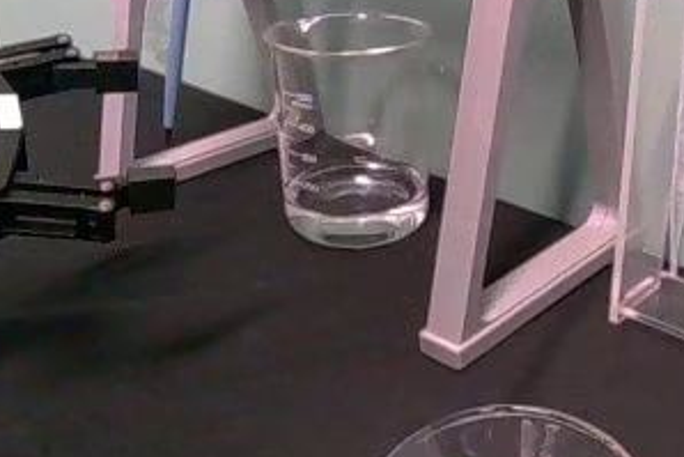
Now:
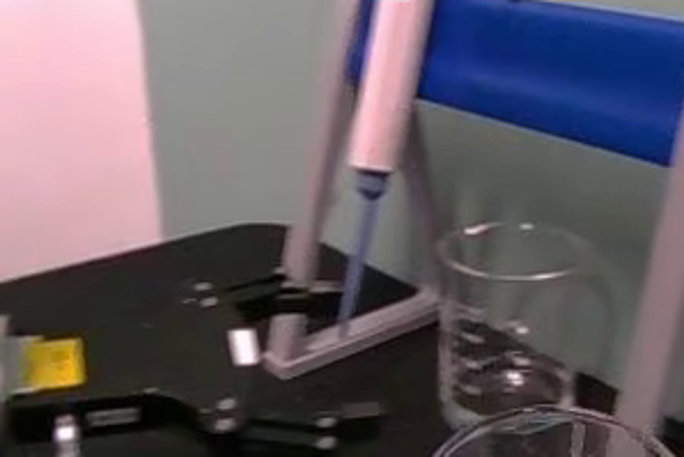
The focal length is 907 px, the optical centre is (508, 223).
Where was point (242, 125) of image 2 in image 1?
out of view
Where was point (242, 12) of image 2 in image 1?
out of view
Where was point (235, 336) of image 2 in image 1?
out of view
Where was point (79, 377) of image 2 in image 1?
out of view
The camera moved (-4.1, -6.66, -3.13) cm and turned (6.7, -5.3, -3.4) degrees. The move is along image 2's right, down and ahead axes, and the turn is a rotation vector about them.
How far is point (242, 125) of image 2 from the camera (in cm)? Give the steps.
Match in image 1: out of view, so can't triangulate
Estimated depth ≈ 93.2 cm
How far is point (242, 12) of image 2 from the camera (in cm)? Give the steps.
Match in image 1: out of view, so can't triangulate
Estimated depth ≈ 88.0 cm
